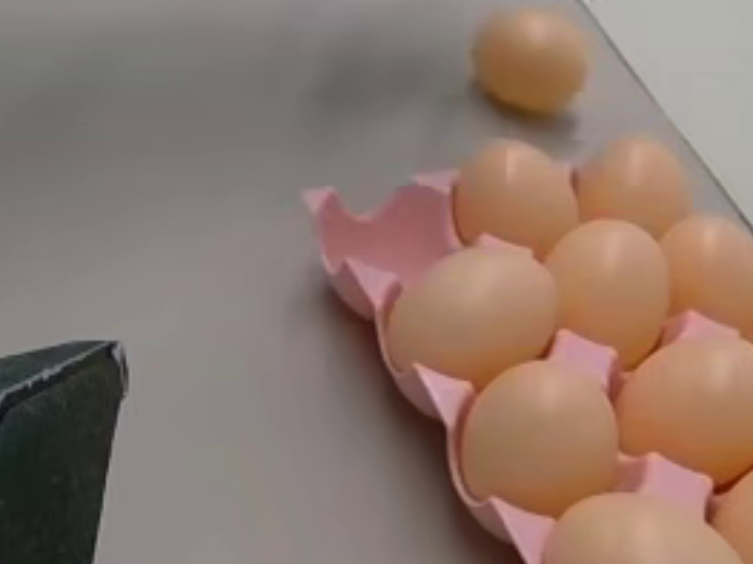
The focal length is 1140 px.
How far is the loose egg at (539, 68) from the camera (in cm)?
47.5
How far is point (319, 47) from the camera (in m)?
0.471
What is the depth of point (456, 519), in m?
0.309
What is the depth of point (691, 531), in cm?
25.4
